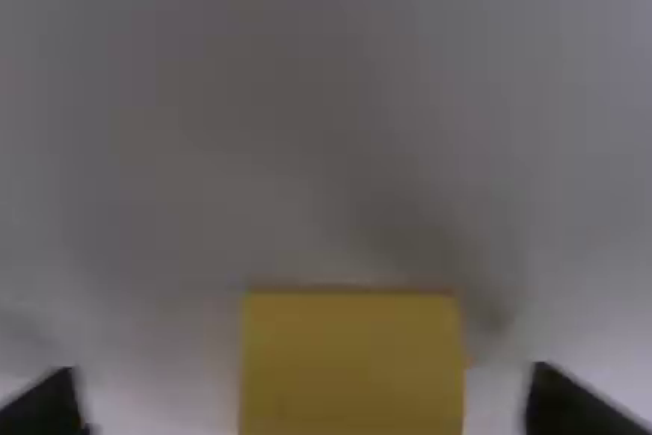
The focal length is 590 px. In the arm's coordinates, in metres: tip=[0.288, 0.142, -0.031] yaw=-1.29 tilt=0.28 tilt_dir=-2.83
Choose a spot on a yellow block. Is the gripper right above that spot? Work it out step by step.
Yellow block: pixel (352, 380)
Going straight down, the gripper lands at: (305, 399)
Offset right in the image ~ 0.007 m
Offset up in the image ~ 0.015 m
Image right, in the arm's axes = (cos(yaw), sin(yaw)) = (cos(-1.29), sin(-1.29)) = (0.277, -0.961)
Image up, in the arm's axes = (-sin(yaw), cos(yaw)) = (0.961, 0.277)
Move = offset right * image right + offset up * image up = 0.007 * (0.277, -0.961) + 0.015 * (0.961, 0.277) = (0.016, -0.003) m
New position = tip + move = (0.288, 0.142) + (0.016, -0.003) = (0.304, 0.139) m
Length of the move = sqrt(0.016**2 + (-0.003)**2) = 0.016 m
Lined up (within 0.02 m)? 0.016 < 0.02, so yes
